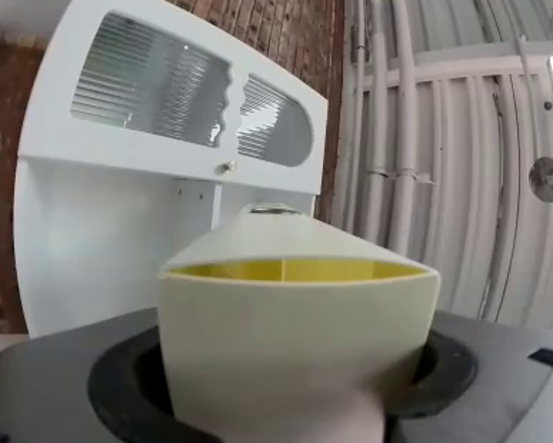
the spot at pixel (305, 187) depth from viewpoint (cm)	59.2
the spot at pixel (403, 122) to the spot at pixel (293, 95) depth separation (cm)	48.8
larger camera distance the spot at pixel (299, 169) or the spot at pixel (133, 95)	spot at pixel (299, 169)
the spot at pixel (293, 95) ↔ the spot at pixel (403, 122) distance (cm)	84.3
the spot at pixel (332, 67) or the spot at pixel (173, 179) nearer camera	spot at pixel (173, 179)
